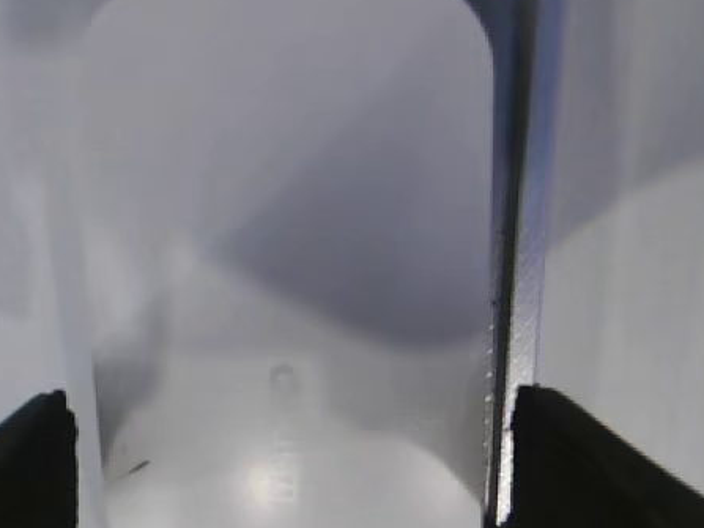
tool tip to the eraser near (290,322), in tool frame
0.0 cm right / 1.7 cm up / 0.6 cm forward
